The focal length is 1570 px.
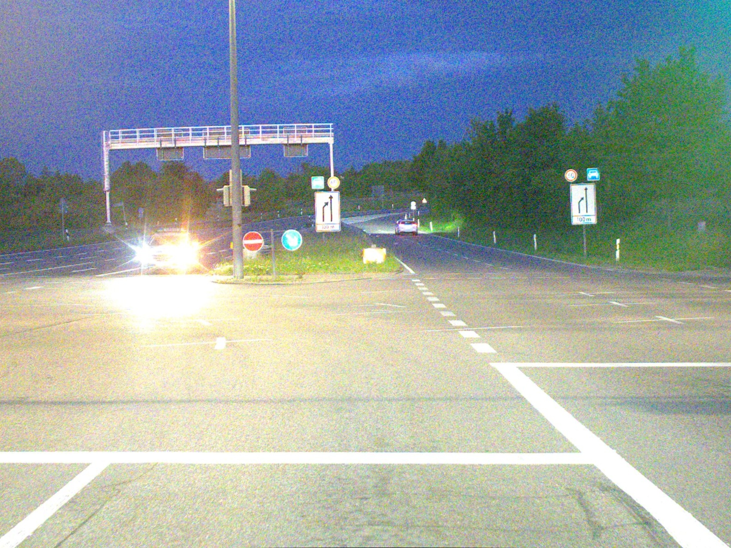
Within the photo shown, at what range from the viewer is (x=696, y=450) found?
1133 centimetres

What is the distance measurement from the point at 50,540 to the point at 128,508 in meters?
0.83

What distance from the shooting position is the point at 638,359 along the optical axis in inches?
748

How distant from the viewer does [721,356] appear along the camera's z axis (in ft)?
64.0

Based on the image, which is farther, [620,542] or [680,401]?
[680,401]

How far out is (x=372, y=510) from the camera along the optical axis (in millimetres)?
8720

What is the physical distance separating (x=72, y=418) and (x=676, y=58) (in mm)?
65889

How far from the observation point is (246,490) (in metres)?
9.47

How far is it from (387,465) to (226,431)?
2.15 meters

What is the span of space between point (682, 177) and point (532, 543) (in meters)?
67.6

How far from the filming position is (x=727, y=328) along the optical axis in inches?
999

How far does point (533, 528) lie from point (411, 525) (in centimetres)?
65

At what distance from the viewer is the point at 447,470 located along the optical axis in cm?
1026

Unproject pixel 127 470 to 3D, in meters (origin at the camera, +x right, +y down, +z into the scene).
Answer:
(-1.56, 1.28, 10.30)

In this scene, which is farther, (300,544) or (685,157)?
(685,157)

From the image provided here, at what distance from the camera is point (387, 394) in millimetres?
15026

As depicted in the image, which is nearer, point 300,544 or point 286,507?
point 300,544

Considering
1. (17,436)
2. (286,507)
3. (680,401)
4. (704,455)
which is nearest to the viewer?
(286,507)

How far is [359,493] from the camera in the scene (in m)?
9.30

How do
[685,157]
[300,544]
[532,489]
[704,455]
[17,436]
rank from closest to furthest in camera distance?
1. [300,544]
2. [532,489]
3. [704,455]
4. [17,436]
5. [685,157]

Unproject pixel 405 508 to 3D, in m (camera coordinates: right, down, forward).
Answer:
(0.23, 1.31, 8.78)

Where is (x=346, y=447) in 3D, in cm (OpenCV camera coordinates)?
(-13, 124, 1125)

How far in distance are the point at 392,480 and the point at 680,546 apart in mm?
2602
